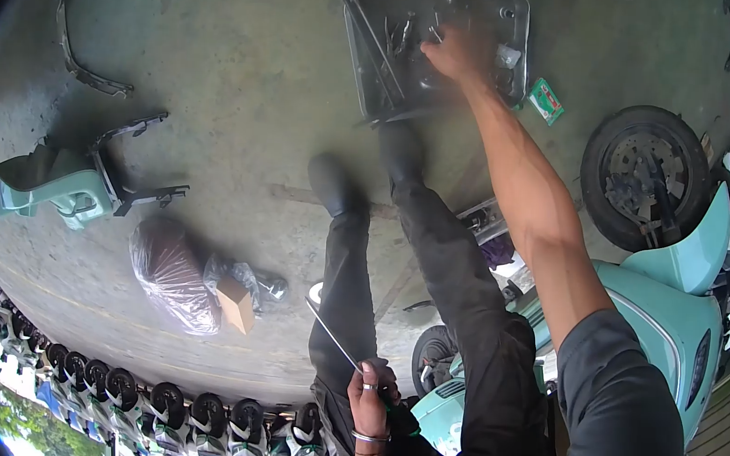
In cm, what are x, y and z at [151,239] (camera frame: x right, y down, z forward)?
(-63.5, 3.5, 68.3)

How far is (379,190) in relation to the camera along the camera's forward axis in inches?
31.98

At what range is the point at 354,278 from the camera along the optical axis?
597 mm

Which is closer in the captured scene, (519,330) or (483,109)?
(483,109)

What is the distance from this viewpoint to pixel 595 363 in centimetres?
14.6

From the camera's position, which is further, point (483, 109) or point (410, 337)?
point (410, 337)

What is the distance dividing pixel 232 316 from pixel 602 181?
4.528 ft

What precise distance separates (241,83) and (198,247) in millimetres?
564

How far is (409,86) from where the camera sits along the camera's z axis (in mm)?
550

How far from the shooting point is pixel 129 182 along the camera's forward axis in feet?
2.112

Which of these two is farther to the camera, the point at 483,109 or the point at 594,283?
the point at 483,109

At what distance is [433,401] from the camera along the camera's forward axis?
95.5 cm

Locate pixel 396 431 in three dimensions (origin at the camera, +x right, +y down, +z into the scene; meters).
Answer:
(0.044, 0.332, 0.384)

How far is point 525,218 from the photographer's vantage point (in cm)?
27.1

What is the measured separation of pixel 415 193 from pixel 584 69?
2.014 feet

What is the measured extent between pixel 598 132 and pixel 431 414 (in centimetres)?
117.5

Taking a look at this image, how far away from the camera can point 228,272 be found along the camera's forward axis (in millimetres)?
935

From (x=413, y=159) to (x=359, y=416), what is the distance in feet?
1.799

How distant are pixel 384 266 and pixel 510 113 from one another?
2.605 feet

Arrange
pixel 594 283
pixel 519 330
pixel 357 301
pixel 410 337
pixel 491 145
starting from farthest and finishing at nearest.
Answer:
pixel 410 337 > pixel 357 301 > pixel 519 330 > pixel 491 145 > pixel 594 283

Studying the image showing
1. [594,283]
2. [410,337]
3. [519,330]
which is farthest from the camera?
[410,337]

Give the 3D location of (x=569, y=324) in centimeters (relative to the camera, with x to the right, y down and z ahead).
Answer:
(16.6, 8.0, 18.3)

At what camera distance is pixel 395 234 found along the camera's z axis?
920 millimetres
